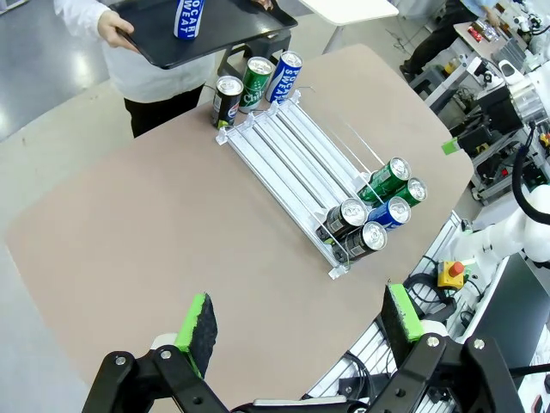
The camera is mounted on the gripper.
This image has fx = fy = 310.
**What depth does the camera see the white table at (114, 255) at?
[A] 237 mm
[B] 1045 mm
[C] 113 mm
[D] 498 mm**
D

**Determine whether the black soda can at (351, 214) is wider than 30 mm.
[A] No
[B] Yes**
B

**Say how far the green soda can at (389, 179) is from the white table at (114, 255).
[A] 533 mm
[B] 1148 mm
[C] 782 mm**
A

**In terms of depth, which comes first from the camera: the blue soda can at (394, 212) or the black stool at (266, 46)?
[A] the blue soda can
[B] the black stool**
A

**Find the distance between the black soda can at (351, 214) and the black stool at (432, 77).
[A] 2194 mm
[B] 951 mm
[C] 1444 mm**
A

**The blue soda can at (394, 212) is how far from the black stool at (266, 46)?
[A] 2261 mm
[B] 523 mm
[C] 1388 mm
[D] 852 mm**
C

